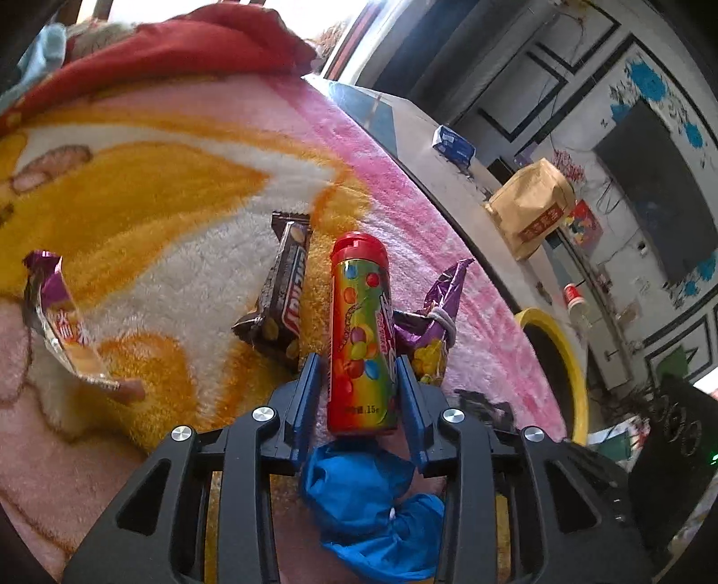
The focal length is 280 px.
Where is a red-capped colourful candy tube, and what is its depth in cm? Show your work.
Position in the image: (361, 332)
Edge pixels: (330, 334), (394, 334)
Span in pixels = 394 - 330 = 64 px
Real span ~ 2.7 cm
Distance from the camera = focal length * real span / span in pixels = 280 * 2.7 / 64 = 11.8 cm
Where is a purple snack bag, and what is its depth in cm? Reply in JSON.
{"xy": [437, 324], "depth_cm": 12.6}
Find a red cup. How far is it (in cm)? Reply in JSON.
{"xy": [575, 296], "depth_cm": 70.8}
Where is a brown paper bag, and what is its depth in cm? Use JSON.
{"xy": [533, 206], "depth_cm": 57.2}
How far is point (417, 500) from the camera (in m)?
0.088
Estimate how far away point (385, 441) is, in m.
0.116
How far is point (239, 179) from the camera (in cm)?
15.3
